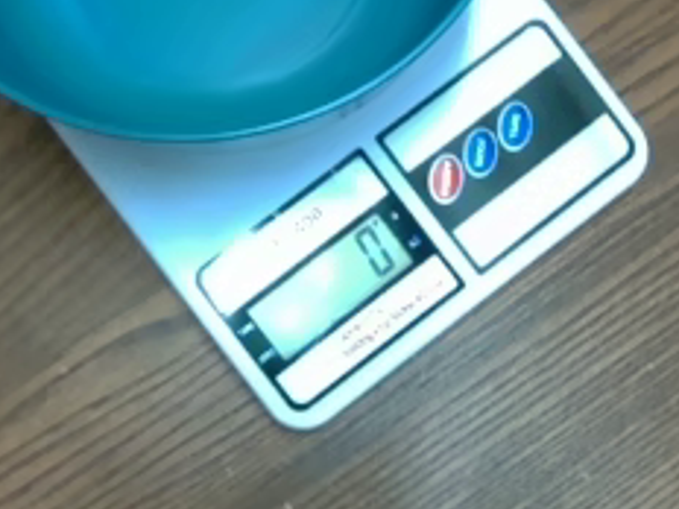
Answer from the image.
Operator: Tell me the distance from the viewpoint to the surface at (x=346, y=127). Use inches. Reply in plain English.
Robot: The surface at (x=346, y=127) has a depth from the camera of 12.1 in.
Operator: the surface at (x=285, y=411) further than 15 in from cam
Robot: No.
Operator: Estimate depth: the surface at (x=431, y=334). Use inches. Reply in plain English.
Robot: The surface at (x=431, y=334) sits 11.9 in from the camera.
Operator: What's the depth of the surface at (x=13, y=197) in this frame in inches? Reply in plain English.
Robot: From the viewpoint of this photo, the surface at (x=13, y=197) is 12.8 in away.
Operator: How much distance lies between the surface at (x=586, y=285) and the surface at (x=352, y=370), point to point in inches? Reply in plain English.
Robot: The actual distance between the surface at (x=586, y=285) and the surface at (x=352, y=370) is close to 3.4 in.
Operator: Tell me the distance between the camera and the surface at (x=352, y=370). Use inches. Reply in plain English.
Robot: In this image, the depth of the surface at (x=352, y=370) is roughly 11.8 in.
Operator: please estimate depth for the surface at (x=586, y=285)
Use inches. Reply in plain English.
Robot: Seen from the camera, the surface at (x=586, y=285) lies at a depth of 12.6 in.
